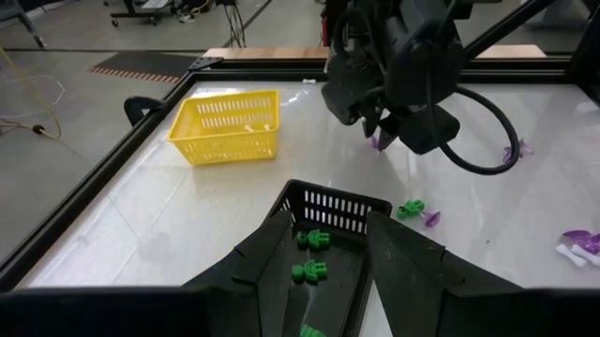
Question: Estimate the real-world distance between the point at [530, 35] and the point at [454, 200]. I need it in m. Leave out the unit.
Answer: 3.059

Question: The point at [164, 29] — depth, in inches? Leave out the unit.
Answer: 133.2

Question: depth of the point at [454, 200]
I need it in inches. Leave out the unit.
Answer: 14.1

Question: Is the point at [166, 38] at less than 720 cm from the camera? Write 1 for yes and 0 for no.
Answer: 1

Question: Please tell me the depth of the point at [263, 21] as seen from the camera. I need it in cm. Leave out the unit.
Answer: 331.9

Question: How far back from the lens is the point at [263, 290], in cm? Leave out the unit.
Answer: 6.0

